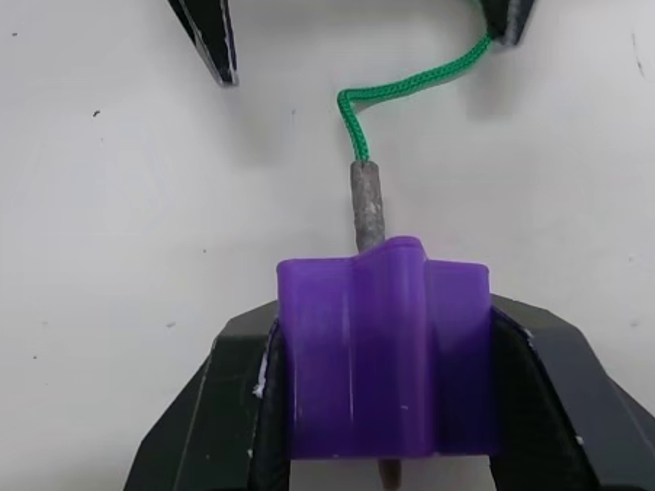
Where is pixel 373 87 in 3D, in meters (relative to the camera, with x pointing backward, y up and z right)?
(-0.121, 0.033, 0.010)

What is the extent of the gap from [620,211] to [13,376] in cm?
12.1

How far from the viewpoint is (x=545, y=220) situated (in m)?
0.113

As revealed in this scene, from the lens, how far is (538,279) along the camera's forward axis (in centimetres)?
10.8

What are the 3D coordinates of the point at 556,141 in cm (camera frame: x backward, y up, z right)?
(-12.0, 2.2, 4.8)

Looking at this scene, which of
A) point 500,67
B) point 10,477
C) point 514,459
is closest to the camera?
point 514,459

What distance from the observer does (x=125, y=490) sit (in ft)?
0.199

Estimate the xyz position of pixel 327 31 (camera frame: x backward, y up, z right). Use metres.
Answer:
(-0.129, 0.048, 0.000)

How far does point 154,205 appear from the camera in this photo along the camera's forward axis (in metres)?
0.115

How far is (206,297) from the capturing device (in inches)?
4.23

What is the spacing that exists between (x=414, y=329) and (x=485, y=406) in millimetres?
16

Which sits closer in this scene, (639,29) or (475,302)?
(475,302)

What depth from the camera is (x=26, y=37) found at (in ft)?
0.428

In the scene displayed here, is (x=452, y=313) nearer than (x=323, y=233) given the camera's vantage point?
Yes

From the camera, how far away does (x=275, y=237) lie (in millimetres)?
112

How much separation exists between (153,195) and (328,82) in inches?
1.75

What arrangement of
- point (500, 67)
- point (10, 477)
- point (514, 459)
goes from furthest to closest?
point (500, 67)
point (10, 477)
point (514, 459)

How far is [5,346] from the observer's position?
10.4 centimetres

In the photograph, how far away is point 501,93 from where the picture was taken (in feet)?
0.406

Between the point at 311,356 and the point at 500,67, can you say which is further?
the point at 500,67

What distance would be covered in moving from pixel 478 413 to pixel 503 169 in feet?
0.186

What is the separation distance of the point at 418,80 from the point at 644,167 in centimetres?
5.0

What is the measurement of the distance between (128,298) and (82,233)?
0.056 ft
